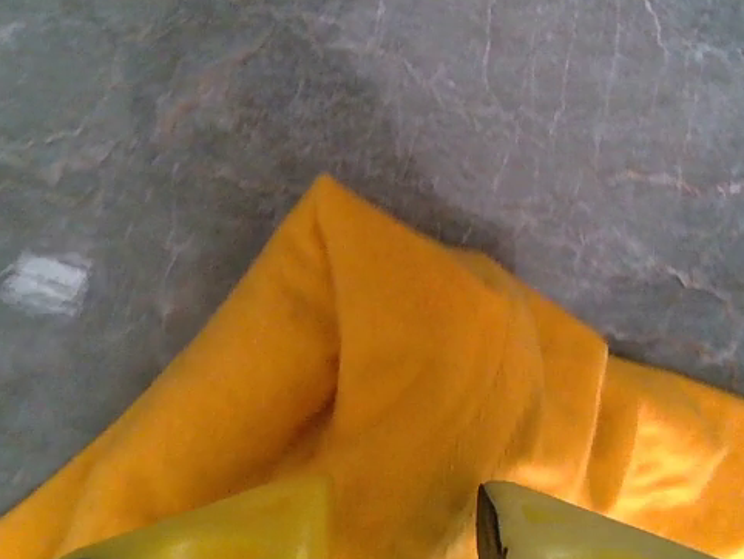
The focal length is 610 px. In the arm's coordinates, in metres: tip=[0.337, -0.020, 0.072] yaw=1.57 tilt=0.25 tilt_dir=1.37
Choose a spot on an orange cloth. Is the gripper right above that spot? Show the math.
Orange cloth: at (375, 357)
Spot straight below the gripper: (404, 515)
Gap right in the image ≈ 0.001 m
Gap up in the image ≈ 0.016 m
Image right, in the arm's axes = (cos(yaw), sin(yaw)) = (cos(1.57), sin(1.57)) = (0.001, 1.000)
Image up, in the arm's axes = (-sin(yaw), cos(yaw)) = (-1.000, 0.001)
Move = gap right · image right + gap up · image up = 0.001 · (0.001, 1.000) + 0.016 · (-1.000, 0.001) = (-0.016, 0.001) m
Goal = tip + move = (0.337, -0.020) + (-0.016, 0.001) = (0.321, -0.019) m
Length of the move = √((-0.016)² + 0.001²) = 0.016 m
Lined up (within 0.02 m)? 0.016 < 0.02, so yes
